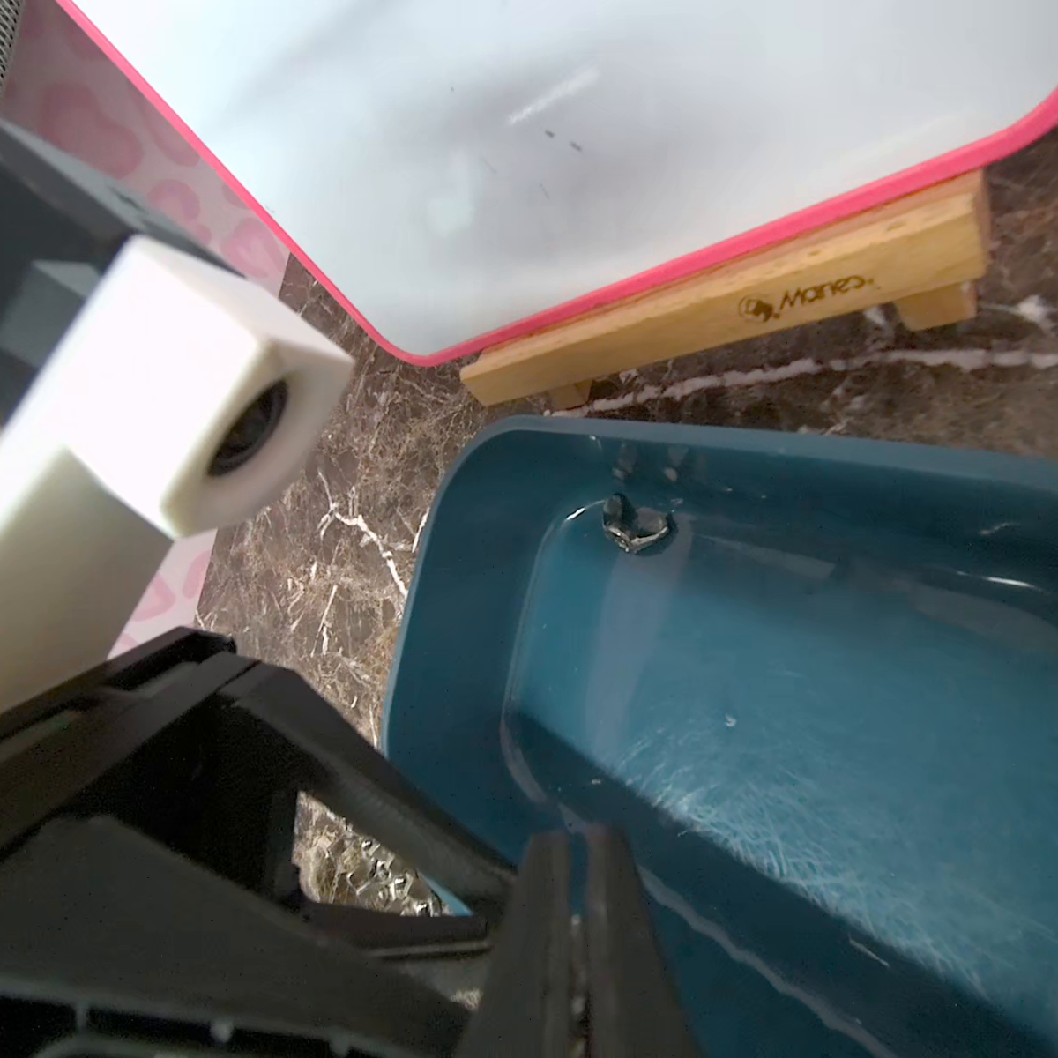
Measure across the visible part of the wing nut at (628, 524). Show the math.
Actual size ~ 2.9 cm
Opposite edges: (602, 513), (662, 539)
Apparent size = sqrt((662 - 602)**2 + (539 - 513)**2) = 65 px
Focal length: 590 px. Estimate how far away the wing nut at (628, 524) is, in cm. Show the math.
Distance from the camera = focal length * actual size / apparent size = 590 * 2.9 / 65 = 26.3 cm
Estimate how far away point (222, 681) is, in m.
0.123
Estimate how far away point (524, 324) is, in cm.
24.9
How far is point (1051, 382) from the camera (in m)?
0.171
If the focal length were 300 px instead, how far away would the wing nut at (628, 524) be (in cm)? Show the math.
Distance from the camera = focal length * actual size / apparent size = 300 * 2.9 / 65 = 13.4 cm
